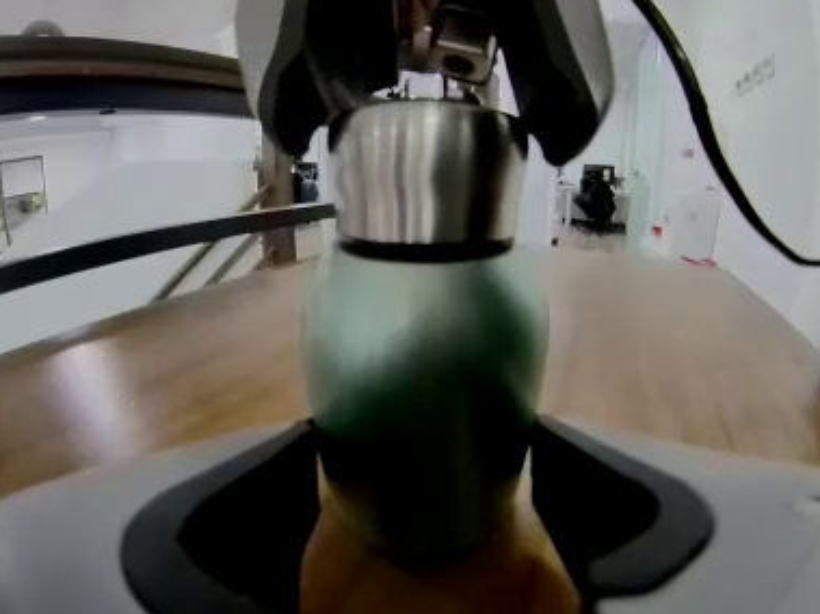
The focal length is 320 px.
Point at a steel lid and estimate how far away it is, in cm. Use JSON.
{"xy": [422, 178], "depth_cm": 7.1}
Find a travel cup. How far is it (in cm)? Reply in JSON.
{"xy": [422, 346], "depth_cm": 7.3}
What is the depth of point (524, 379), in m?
0.08
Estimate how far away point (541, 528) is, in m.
0.09
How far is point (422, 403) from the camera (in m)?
0.07
